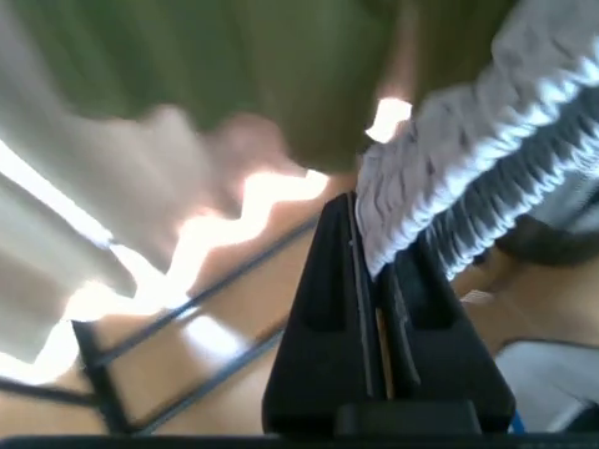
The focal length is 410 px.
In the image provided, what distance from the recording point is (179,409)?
0.76 meters

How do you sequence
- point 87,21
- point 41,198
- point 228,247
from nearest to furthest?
point 87,21 → point 41,198 → point 228,247

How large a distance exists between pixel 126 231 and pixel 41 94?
0.26m

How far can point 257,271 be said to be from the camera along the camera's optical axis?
839 mm

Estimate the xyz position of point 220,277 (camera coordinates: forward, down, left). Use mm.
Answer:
(829, 106, 157)

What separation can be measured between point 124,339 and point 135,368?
2.52 inches

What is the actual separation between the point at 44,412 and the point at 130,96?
0.64 meters

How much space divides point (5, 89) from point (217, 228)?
395 millimetres

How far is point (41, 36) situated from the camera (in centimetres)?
43.2

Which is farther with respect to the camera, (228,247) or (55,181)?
(228,247)

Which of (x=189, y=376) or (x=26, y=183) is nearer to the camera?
(x=26, y=183)

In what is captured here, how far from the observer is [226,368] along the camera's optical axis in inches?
30.58

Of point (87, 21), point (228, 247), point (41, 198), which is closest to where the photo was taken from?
point (87, 21)

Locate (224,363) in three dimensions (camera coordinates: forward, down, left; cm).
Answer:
(77.4, 26.1, 14.0)

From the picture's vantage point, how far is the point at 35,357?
0.78 meters

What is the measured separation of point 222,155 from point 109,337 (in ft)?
1.48

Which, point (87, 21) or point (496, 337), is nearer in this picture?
point (87, 21)

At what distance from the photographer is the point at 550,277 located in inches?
30.86

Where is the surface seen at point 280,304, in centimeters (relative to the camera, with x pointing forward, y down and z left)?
(80.8, 15.8, 3.8)

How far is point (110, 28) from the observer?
0.43m

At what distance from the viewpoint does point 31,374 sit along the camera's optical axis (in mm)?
806

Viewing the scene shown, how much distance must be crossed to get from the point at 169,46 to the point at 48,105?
163 mm

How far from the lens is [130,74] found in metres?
0.48
